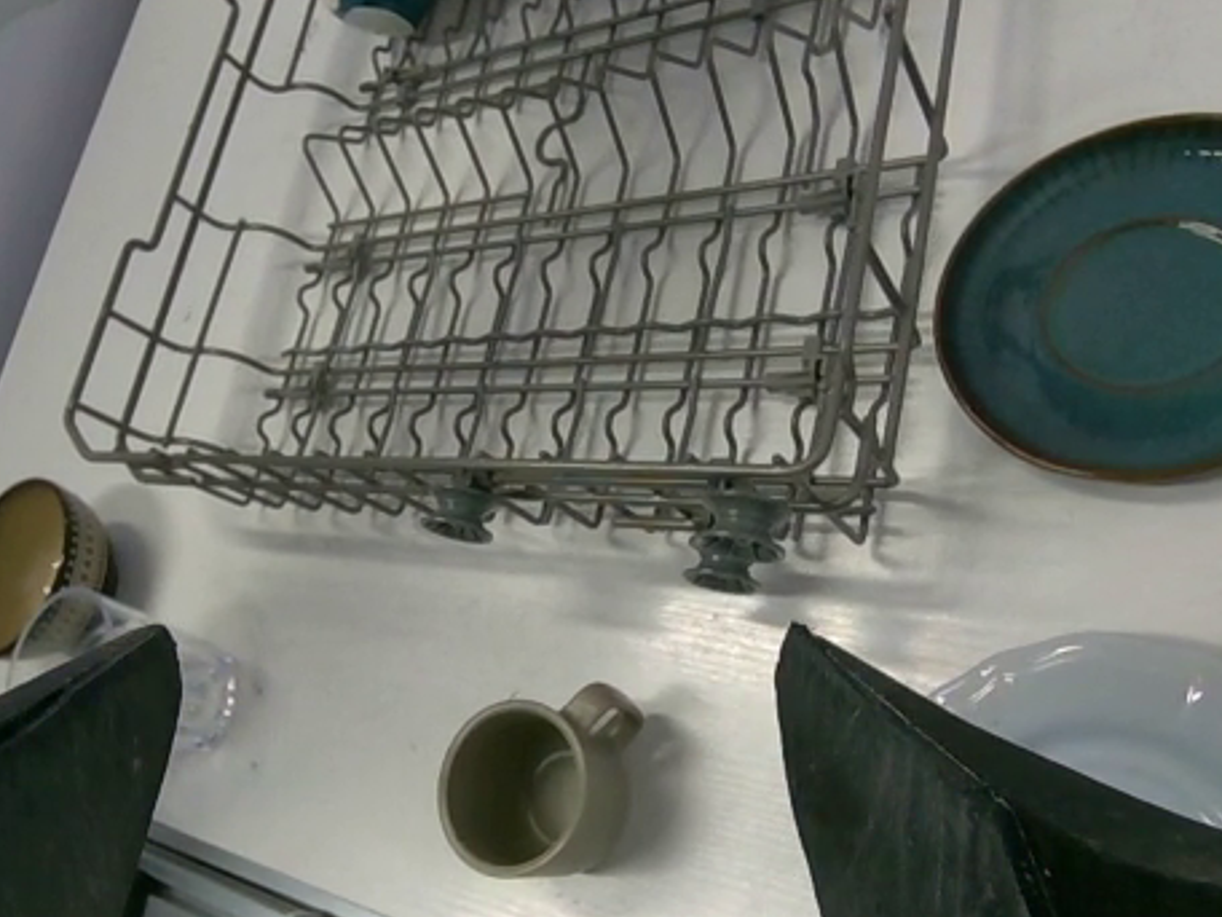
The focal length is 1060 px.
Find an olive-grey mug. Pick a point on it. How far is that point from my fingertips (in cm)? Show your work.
Where the fingertips would meet: pixel (471, 659), depth ≈ 14.9 cm
Olive-grey mug: pixel (534, 786), depth ≈ 44.5 cm
Ahead = object depth - fingertip depth = 44.5 - 14.9 = 29.6 cm
Right of the fingertips ≈ 1.6 cm
Down from the fingertips ≈ 9.1 cm
Straight-line distance = sqrt(ahead^2 + right^2 + down^2) = sqrt(29.6^2 + 1.6^2 + 9.1^2) = 31.0 cm
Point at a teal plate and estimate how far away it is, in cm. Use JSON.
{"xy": [1148, 293], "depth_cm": 37.3}
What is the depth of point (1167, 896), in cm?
6.1
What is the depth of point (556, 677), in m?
0.467
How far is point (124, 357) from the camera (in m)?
0.735
